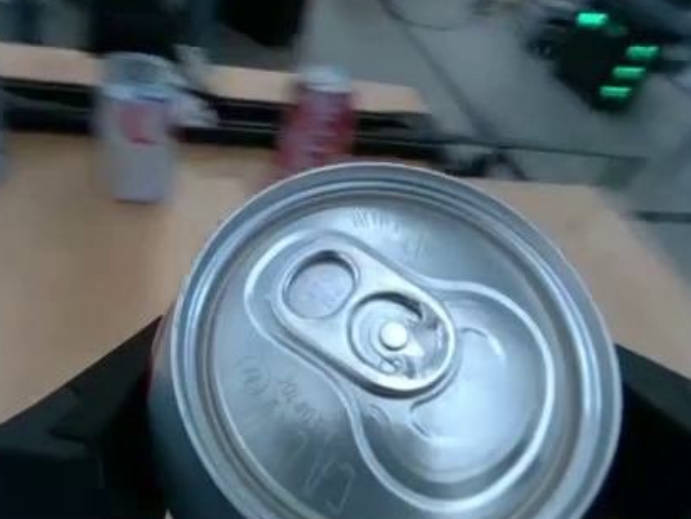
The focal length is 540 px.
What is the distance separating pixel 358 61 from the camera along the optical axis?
2.959m

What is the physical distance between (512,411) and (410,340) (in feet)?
0.054

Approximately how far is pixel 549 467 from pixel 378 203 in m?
0.044

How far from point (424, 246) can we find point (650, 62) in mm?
3812

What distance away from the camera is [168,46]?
49.9cm

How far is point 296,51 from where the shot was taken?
2.835m

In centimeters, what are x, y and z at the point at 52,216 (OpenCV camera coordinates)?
(-25.7, -3.8, 45.2)

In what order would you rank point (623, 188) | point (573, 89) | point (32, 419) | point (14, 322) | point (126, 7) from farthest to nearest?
point (573, 89), point (623, 188), point (126, 7), point (14, 322), point (32, 419)

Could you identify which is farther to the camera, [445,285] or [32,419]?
[445,285]

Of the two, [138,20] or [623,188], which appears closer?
[138,20]

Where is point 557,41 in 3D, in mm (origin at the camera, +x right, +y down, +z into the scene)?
(1444, -1496, 3806)

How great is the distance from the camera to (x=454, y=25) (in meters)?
3.710

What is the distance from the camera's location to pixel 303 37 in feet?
9.763

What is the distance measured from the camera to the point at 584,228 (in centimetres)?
38.0

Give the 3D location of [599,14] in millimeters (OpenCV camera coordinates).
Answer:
(1532, -1487, 3385)

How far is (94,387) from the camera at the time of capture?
0.232ft

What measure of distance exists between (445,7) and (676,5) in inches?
55.16

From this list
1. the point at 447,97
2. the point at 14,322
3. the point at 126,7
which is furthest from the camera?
the point at 447,97

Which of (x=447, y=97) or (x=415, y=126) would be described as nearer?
(x=415, y=126)

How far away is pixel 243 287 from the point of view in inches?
3.03

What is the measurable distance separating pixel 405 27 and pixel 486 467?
3758 mm

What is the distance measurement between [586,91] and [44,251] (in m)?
3.653

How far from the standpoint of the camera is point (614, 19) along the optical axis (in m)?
3.326
